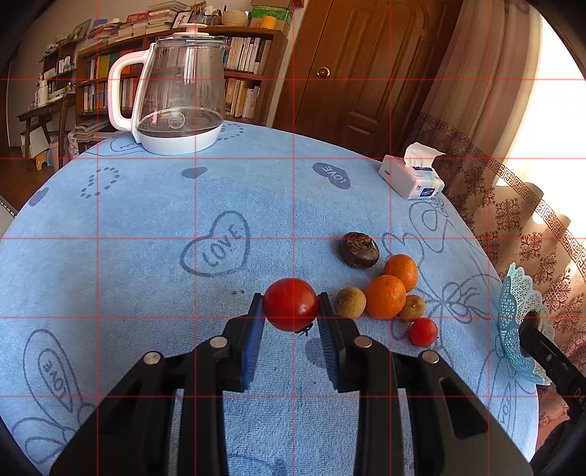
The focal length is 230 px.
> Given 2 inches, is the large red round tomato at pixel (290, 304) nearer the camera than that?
no
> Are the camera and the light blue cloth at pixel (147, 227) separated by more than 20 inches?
no
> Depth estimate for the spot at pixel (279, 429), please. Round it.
around 4 inches
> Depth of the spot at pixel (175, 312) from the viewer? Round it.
around 6 inches
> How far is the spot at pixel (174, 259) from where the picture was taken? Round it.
around 7 inches
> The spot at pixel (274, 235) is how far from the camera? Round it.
around 9 inches
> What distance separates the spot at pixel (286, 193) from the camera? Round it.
around 11 inches
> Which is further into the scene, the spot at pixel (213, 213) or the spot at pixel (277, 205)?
the spot at pixel (277, 205)
